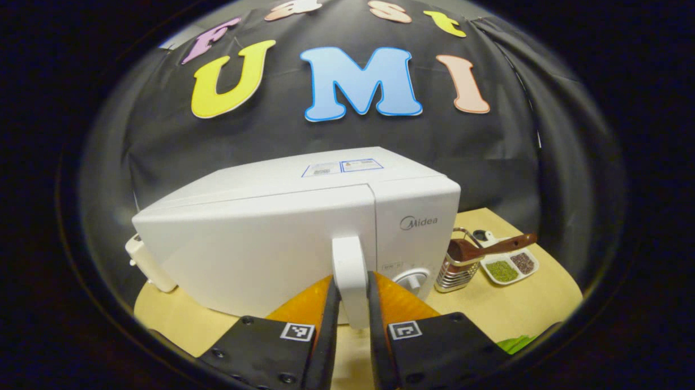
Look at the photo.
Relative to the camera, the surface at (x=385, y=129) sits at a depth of 49.4 cm.
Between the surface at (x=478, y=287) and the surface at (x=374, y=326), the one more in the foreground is the surface at (x=374, y=326).
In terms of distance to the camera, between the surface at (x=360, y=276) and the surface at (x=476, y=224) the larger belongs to the surface at (x=476, y=224).
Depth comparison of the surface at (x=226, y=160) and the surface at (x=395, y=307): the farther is the surface at (x=226, y=160).
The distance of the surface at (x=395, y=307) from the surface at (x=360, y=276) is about 3.5 cm.
